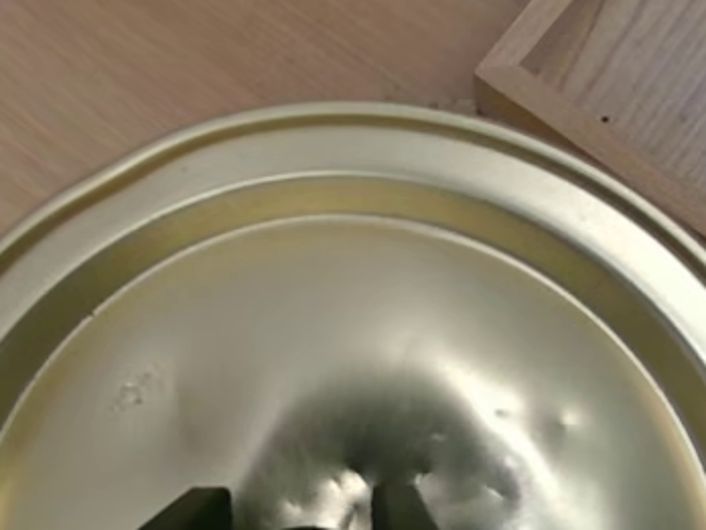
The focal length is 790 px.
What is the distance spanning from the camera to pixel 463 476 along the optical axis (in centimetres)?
13.2

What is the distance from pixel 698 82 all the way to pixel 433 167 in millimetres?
100

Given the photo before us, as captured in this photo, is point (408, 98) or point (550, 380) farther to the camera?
point (408, 98)

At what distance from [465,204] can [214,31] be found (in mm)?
131

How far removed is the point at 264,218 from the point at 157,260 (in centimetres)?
2.2

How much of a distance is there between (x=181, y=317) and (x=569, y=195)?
72 mm

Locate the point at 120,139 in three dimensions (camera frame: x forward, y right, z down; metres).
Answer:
(0.238, -0.068, -0.037)

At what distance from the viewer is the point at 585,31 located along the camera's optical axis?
0.206m

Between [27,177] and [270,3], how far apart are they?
3.51 inches

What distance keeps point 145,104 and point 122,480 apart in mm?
131

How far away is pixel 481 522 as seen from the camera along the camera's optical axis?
130 millimetres

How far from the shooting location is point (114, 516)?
0.141 metres

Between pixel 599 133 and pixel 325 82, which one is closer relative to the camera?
pixel 599 133

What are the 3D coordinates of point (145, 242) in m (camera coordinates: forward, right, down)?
(0.145, -0.037, -0.004)

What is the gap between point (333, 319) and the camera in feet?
0.460

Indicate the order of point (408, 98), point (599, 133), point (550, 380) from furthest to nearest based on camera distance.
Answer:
point (408, 98) > point (599, 133) > point (550, 380)

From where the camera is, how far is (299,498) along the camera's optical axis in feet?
0.444

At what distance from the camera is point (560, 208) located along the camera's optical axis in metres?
0.132

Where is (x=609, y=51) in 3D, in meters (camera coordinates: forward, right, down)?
(0.204, 0.066, -0.054)

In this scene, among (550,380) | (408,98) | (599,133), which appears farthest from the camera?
(408,98)

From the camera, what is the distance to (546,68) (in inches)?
8.10

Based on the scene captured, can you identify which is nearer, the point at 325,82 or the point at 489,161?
the point at 489,161

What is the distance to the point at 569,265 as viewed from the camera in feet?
0.436
